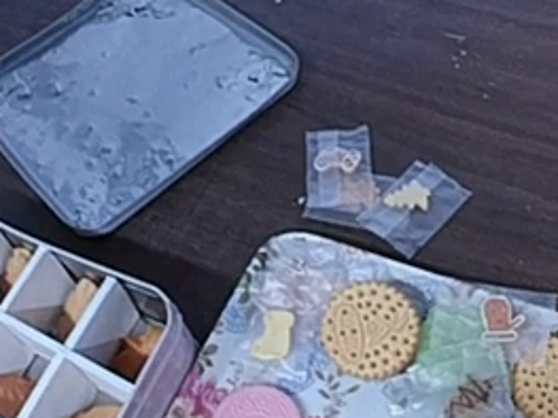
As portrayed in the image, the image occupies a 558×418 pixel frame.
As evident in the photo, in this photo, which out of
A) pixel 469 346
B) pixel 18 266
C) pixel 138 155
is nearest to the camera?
pixel 469 346

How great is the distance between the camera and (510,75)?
17.47 inches

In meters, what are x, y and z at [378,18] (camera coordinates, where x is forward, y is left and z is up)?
(0.490, -0.069, 0.134)

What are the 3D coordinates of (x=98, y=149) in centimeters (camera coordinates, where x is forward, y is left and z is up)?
(45.5, 11.6, 3.7)

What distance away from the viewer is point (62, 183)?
1.454 feet

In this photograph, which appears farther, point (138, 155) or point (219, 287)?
point (138, 155)

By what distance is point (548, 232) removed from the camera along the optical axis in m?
0.377

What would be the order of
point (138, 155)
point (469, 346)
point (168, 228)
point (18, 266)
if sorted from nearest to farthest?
point (469, 346), point (18, 266), point (168, 228), point (138, 155)

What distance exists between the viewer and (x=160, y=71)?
48.6 cm

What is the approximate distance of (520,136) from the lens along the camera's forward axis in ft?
1.365

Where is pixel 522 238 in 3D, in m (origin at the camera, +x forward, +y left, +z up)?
(0.378, -0.133, -0.017)

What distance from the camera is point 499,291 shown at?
34.3cm

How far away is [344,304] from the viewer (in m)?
0.348

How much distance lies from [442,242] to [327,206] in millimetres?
67

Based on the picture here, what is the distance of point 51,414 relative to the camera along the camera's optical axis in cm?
32.2

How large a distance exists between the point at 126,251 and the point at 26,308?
77 mm

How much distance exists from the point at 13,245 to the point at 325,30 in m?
0.253

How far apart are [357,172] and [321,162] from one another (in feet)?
0.075

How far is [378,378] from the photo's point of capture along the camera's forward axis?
336mm

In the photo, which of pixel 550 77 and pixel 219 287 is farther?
pixel 550 77

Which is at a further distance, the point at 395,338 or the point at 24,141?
the point at 24,141

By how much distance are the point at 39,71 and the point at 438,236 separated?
0.312 metres

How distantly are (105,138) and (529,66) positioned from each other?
28.2 centimetres
